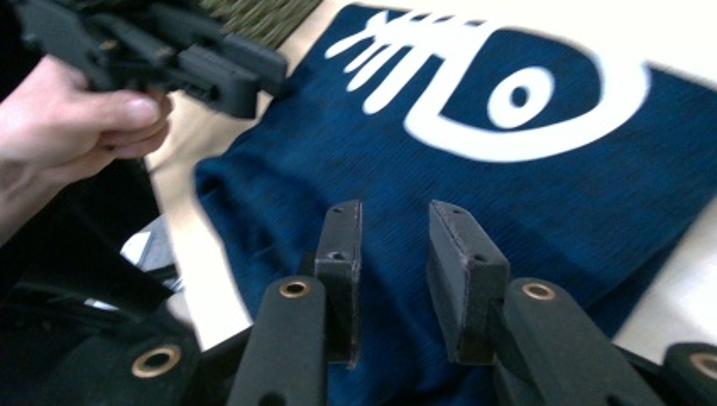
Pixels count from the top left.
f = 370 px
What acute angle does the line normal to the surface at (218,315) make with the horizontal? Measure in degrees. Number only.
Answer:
90
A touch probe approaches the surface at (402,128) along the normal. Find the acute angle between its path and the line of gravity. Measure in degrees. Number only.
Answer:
7
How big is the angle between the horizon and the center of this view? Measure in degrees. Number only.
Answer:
47
